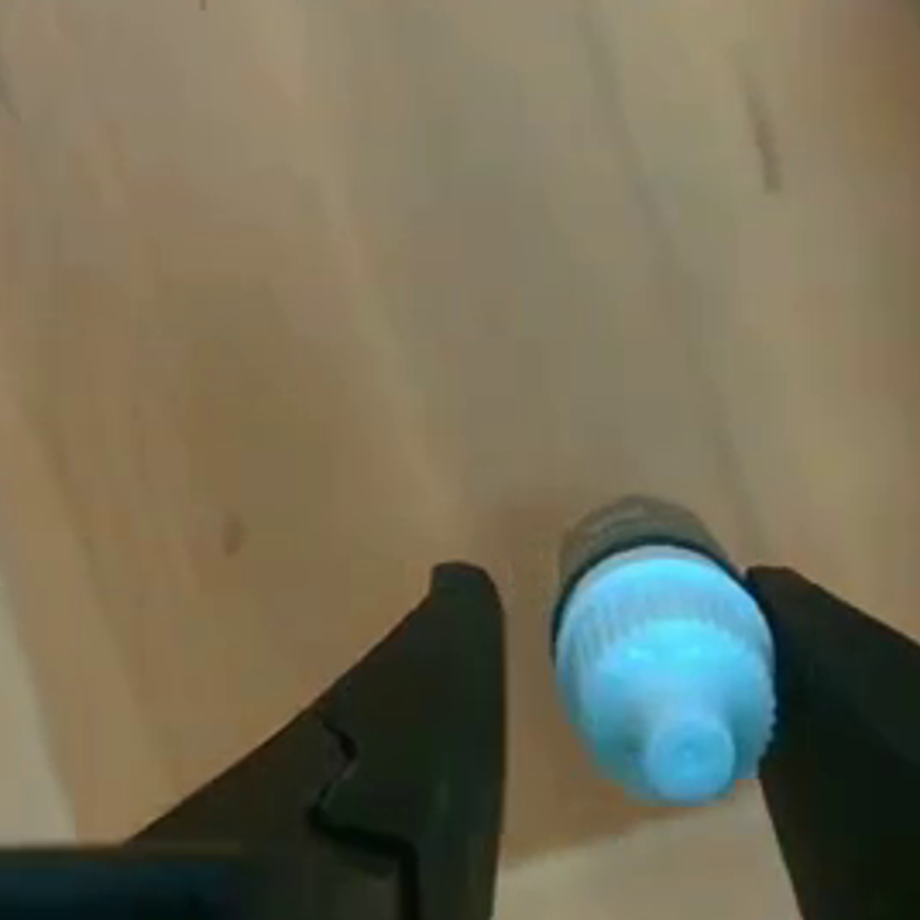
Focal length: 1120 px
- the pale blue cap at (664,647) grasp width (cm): 1.6
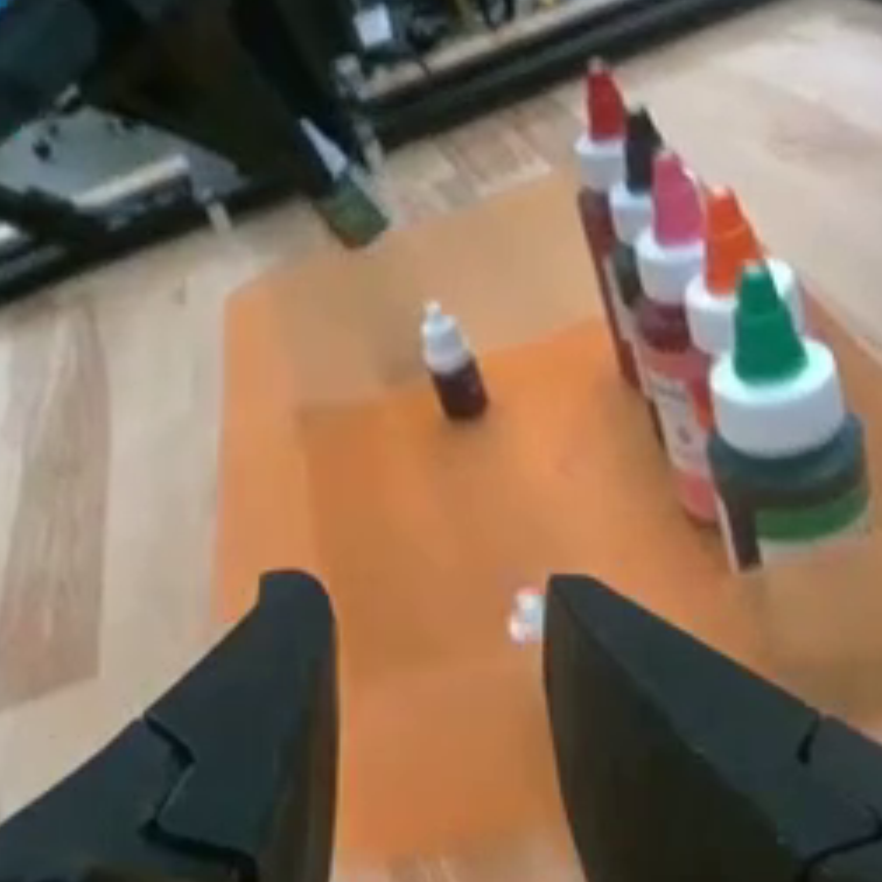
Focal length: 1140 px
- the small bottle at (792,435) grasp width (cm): 2.7
